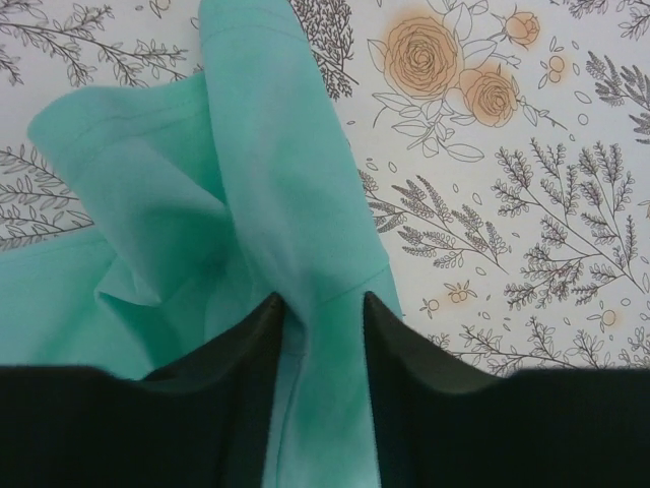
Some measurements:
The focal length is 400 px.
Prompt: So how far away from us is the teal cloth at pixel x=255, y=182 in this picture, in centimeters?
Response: 15.1

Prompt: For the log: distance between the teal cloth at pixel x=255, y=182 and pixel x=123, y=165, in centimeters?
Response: 4.6

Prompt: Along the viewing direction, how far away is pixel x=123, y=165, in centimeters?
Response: 13.9

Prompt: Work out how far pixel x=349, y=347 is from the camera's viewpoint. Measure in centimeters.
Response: 15.5

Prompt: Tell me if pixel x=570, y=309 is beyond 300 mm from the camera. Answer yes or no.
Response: no

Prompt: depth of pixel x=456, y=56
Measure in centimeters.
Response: 19.3

